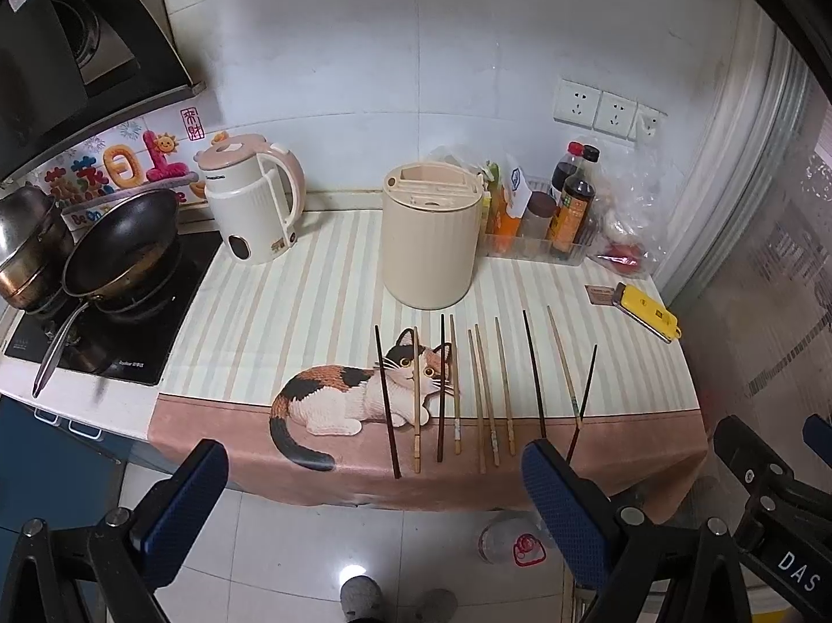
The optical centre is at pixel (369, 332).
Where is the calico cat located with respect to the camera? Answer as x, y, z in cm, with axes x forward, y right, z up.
50.5, -6.4, -9.1
